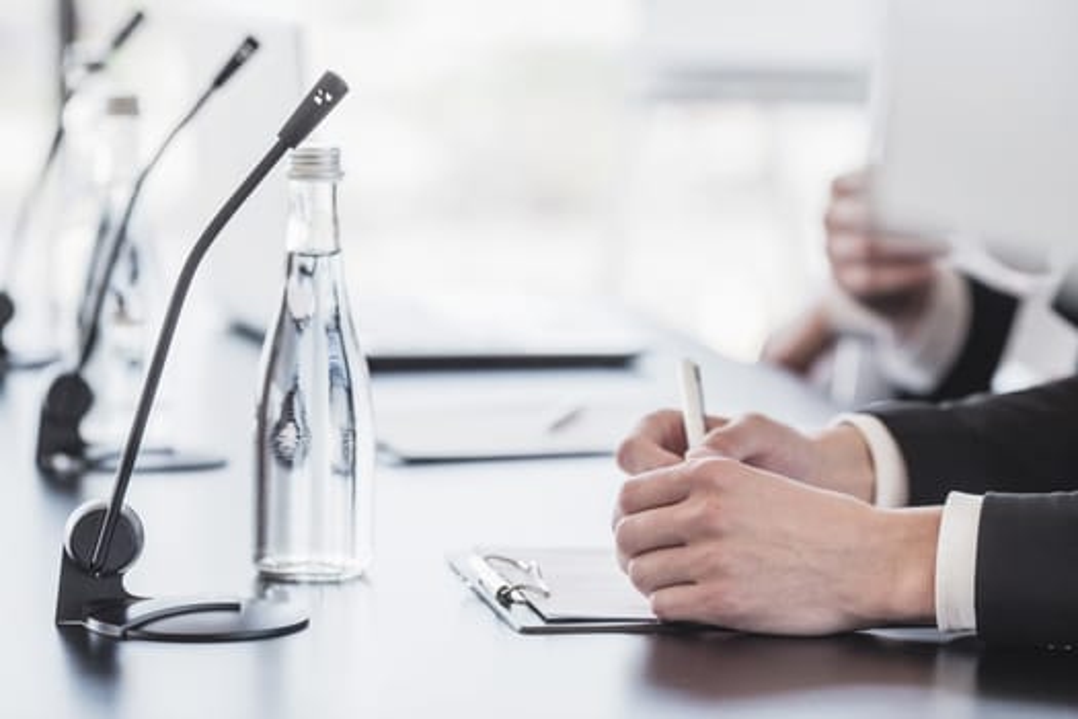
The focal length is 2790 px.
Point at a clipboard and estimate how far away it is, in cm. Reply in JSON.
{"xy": [557, 590], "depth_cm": 163.4}
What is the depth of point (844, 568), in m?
1.567
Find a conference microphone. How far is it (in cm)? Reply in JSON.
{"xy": [122, 524], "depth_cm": 158.2}
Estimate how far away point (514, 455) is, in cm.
207.5
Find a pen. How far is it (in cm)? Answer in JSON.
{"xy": [693, 403], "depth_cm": 182.5}
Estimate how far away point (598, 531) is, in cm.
181.6
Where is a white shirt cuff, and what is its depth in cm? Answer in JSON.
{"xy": [957, 563], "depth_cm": 156.9}
